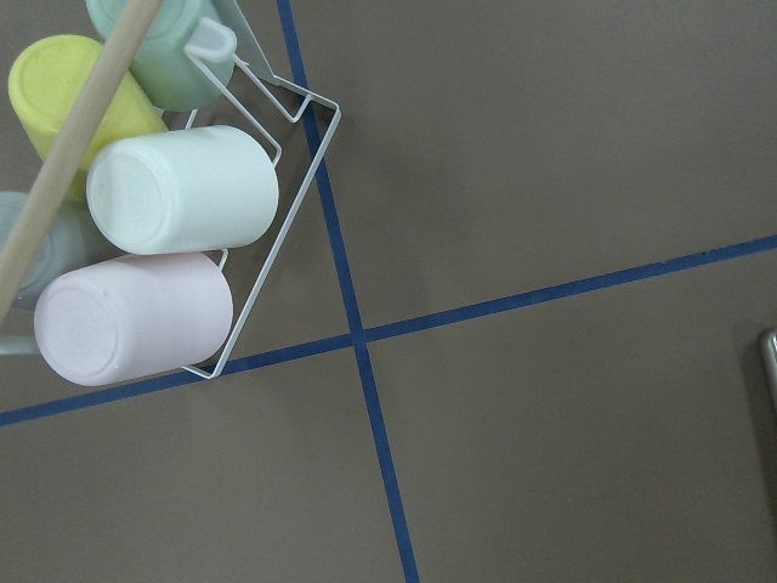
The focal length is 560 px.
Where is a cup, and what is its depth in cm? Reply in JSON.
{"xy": [196, 188], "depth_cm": 28.5}
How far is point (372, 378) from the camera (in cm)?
42.5
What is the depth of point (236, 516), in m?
0.423
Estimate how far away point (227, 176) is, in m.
0.306
